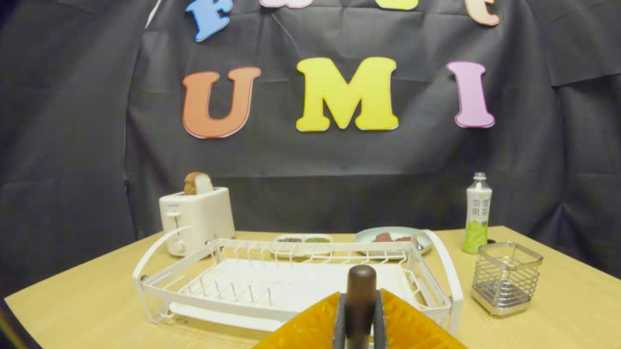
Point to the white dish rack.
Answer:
[178, 289]

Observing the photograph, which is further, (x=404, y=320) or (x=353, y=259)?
(x=353, y=259)

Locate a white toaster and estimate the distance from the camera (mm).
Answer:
(196, 212), 572 mm

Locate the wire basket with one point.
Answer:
(506, 278)

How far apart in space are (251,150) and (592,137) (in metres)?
1.268

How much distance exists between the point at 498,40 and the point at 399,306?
48.19 inches

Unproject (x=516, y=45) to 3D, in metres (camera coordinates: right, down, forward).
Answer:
(0.825, -0.660, 0.781)

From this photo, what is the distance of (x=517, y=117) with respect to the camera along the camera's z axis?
79.6cm

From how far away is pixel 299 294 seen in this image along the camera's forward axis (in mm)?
399

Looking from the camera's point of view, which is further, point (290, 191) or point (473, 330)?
point (290, 191)

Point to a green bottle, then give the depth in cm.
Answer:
(477, 214), 52.2 cm

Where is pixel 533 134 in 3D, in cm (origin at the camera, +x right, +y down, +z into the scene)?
(83.6, -19.3, 77.9)

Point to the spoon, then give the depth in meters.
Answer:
(361, 290), 0.113 meters

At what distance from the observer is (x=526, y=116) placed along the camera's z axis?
2.579 feet

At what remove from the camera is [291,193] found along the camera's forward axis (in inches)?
36.58

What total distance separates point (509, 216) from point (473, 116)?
452 mm

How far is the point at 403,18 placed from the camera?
874mm

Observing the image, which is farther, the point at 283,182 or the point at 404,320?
the point at 283,182

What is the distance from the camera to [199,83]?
3.070 feet

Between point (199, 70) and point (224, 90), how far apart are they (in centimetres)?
16.1

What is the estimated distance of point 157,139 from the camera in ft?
3.003

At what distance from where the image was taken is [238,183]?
3.105ft
